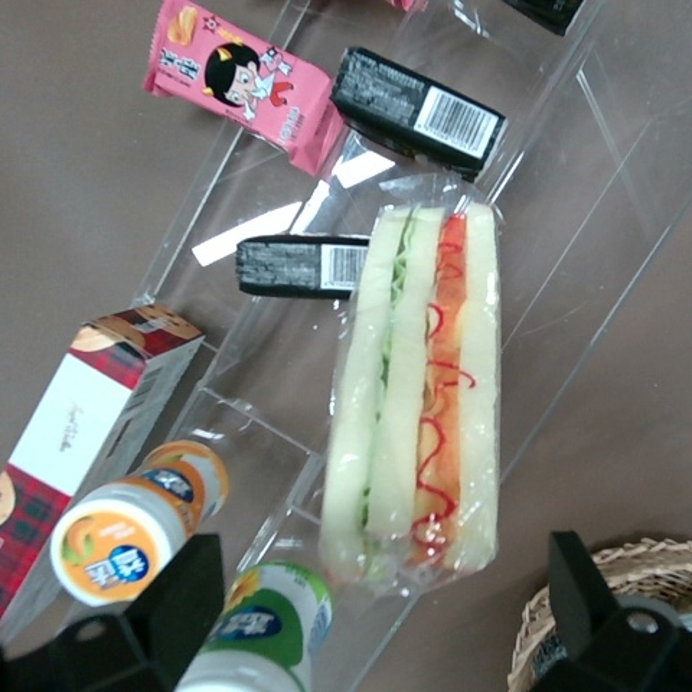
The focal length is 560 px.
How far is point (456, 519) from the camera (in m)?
0.157
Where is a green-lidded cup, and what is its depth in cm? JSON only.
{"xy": [264, 624], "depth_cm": 22.1}
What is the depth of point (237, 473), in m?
0.418
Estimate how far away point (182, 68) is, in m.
0.309
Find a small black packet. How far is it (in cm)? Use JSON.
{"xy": [300, 264], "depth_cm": 25.0}
